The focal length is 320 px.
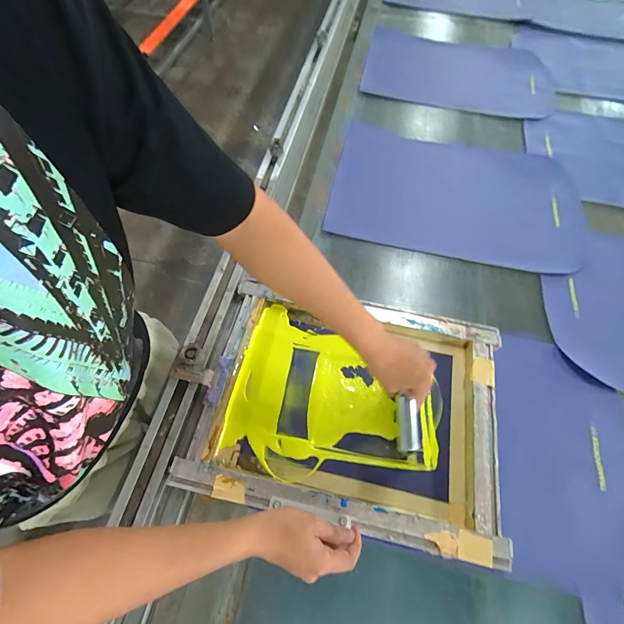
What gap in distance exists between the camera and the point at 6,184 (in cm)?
17.7

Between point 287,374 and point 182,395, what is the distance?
0.181 meters

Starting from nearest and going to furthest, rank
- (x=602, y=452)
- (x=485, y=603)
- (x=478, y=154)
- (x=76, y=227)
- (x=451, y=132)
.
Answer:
(x=76, y=227)
(x=485, y=603)
(x=602, y=452)
(x=478, y=154)
(x=451, y=132)

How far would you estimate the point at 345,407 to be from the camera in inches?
21.83

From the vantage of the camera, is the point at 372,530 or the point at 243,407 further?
the point at 243,407

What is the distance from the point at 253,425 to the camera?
532 millimetres

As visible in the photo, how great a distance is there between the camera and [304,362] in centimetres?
58.8

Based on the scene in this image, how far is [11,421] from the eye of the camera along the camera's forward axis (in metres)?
0.257

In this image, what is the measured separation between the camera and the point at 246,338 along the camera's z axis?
57.5cm

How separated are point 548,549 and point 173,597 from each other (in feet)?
3.607

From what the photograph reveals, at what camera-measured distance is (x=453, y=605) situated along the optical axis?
0.441 m

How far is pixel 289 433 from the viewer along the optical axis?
0.531m

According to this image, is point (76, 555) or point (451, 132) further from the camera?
point (451, 132)

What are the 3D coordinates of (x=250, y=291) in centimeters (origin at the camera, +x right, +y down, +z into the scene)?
(-12.2, -4.0, 63.1)

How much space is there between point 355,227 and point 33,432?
101.7 centimetres

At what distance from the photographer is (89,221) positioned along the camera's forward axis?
0.242m

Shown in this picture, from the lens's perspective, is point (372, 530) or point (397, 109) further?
point (397, 109)

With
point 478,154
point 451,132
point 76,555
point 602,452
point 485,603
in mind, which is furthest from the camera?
point 451,132

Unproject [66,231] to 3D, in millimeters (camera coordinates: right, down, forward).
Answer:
(-174, -57, 225)

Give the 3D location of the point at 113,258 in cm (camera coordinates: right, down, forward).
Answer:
(-17.8, -4.8, 28.6)

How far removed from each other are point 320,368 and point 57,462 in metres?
0.384

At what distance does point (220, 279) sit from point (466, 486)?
569mm

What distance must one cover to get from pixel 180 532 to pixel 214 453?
0.159 meters
